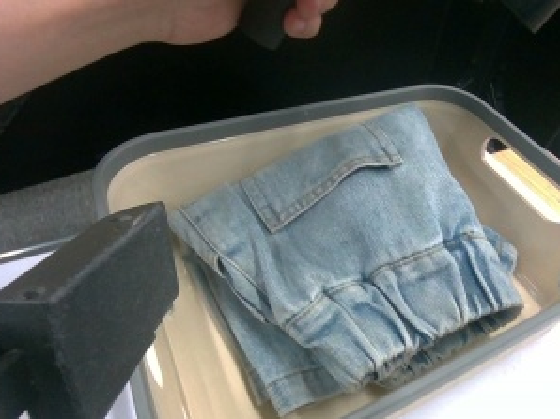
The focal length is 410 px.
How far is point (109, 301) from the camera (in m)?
0.069
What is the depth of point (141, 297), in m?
0.080
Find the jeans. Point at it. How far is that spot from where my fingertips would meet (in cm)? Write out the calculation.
Where the fingertips would meet: pixel (371, 249), depth ≈ 11.2 cm
Jeans: pixel (346, 247), depth ≈ 23.5 cm
Ahead = object depth - fingertip depth = 23.5 - 11.2 = 12.3 cm
Right of the fingertips ≈ -0.5 cm
Down from the fingertips ≈ 0.6 cm
Total distance = √(ahead² + right² + down²) = √(12.3² + (-0.5)² + 0.6²) = 12.3 cm
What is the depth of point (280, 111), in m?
0.272
